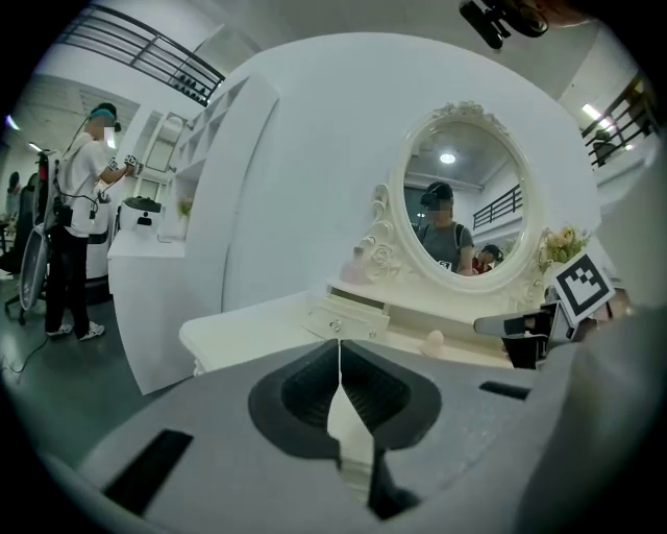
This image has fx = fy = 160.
Answer this for the image: the spot at pixel 428,146 closer to the camera than the spot at pixel 194,299? yes
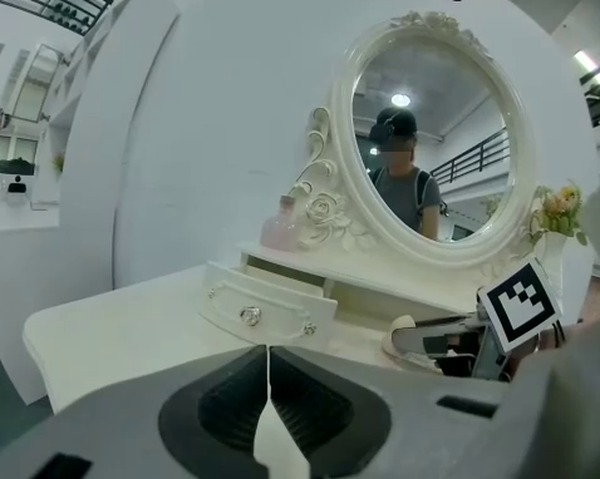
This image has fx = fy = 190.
Answer this for the image: the spot at pixel 210,380 closer to the camera than the spot at pixel 358,192? yes
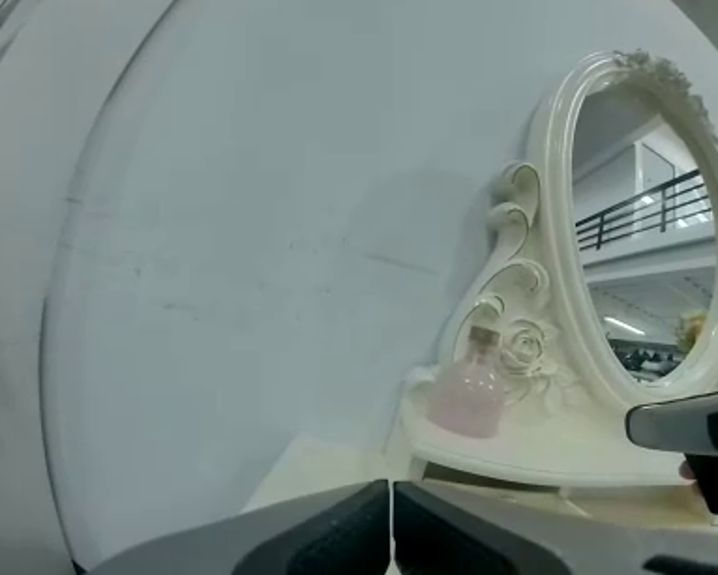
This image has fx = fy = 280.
Answer this for the image: the spot at pixel 484,304 closer to the camera than the spot at pixel 332,339? yes
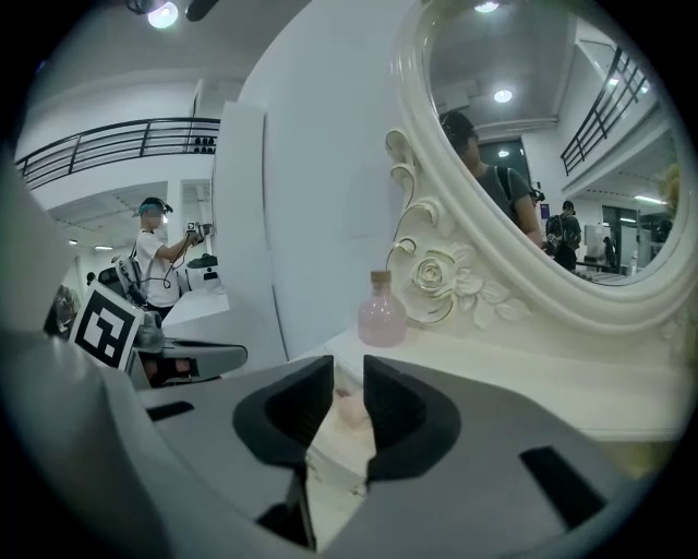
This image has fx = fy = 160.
Answer this for the image: the spot at pixel 444,331 closer to the camera than the spot at pixel 368,139? yes
